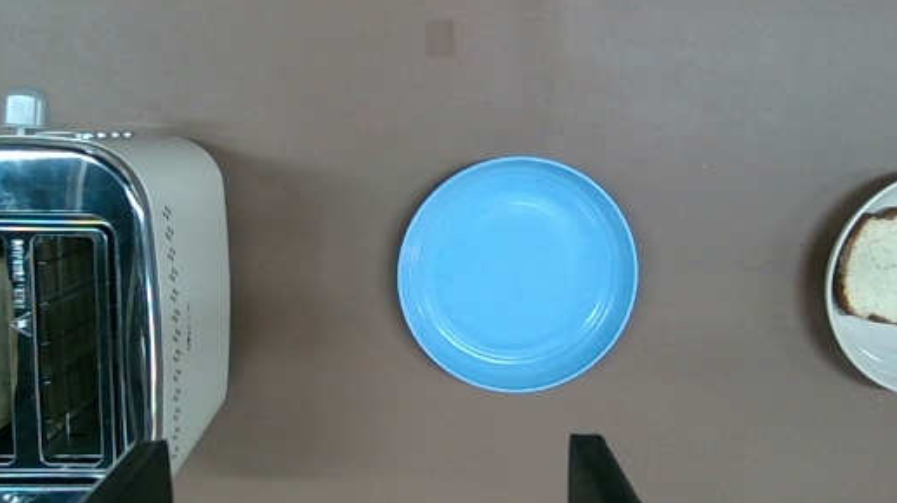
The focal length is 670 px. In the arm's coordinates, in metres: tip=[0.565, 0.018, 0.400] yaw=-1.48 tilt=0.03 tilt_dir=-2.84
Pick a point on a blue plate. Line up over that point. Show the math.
Blue plate: at (517, 278)
Going straight down, the gripper lands at: (401, 213)
Gap right in the picture ≈ 0.097 m
Gap up in the picture ≈ -0.056 m
Picture right, in the arm's axes = (cos(yaw), sin(yaw)) = (cos(-1.48), sin(-1.48)) = (0.091, -0.996)
Picture up, in the arm's axes = (-sin(yaw), cos(yaw)) = (0.996, 0.091)
Move = gap right * picture right + gap up * picture up = 0.097 * (0.091, -0.996) + (-0.056) * (0.996, 0.091) = (-0.047, -0.102) m
Goal = tip + move = (0.565, 0.018) + (-0.047, -0.102) = (0.518, -0.084) m
Distance to move = sqrt((-0.047)^2 + (-0.102)^2) = 0.112 m
Lined up before the move (within 0.02 m)? 0.112 >= 0.02, so no
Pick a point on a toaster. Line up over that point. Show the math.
Toaster: at (104, 224)
Going straight down, the gripper lands at: (401, 213)
Gap right in the picture ≈ -0.168 m
Gap up in the picture ≈ 0.023 m
Picture right, in the arm's axes = (cos(yaw), sin(yaw)) = (cos(-1.48), sin(-1.48)) = (0.091, -0.996)
Picture up, in the arm's axes = (-sin(yaw), cos(yaw)) = (0.996, 0.091)
Move = gap right * picture right + gap up * picture up = -0.168 * (0.091, -0.996) + 0.023 * (0.996, 0.091) = (0.008, 0.169) m
Goal = tip + move = (0.565, 0.018) + (0.008, 0.169) = (0.573, 0.187) m
Distance to move = sqrt(0.008^2 + 0.169^2) = 0.169 m
Lined up before the move (within 0.02 m)? 0.169 >= 0.02, so no
